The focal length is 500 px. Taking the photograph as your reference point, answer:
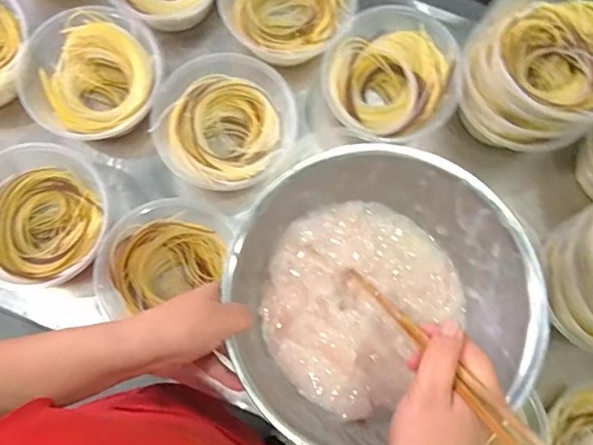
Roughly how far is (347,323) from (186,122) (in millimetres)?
316

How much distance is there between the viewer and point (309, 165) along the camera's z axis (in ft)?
1.517

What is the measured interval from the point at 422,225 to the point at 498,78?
0.180 meters

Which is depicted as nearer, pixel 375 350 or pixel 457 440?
pixel 457 440

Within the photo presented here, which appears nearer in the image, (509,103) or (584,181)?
(509,103)

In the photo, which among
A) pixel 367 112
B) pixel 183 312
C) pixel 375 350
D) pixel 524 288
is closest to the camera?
pixel 183 312

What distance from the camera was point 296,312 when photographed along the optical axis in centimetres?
49.4

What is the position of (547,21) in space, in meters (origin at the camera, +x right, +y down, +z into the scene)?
(0.268, -0.215, 0.564)

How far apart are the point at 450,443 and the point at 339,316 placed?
0.190 meters

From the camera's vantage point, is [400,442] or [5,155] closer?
[400,442]

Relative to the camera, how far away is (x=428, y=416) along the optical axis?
33.6cm

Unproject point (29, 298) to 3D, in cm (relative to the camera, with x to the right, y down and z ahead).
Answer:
(-32.2, 9.2, 58.1)

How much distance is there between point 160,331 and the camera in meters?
0.373

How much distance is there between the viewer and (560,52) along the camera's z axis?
1.848 feet

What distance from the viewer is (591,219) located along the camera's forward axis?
0.512 m

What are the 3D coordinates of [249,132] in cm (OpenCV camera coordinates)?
(-6.0, -11.5, 63.9)

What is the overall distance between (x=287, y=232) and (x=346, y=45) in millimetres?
268

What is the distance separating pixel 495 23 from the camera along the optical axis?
22.62 inches

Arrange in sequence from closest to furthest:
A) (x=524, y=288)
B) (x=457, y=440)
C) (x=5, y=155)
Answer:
1. (x=457, y=440)
2. (x=524, y=288)
3. (x=5, y=155)

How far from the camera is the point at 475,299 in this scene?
0.511 metres

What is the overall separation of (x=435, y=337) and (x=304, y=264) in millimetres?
172

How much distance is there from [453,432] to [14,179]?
53.0 centimetres

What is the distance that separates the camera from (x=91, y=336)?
1.196 ft
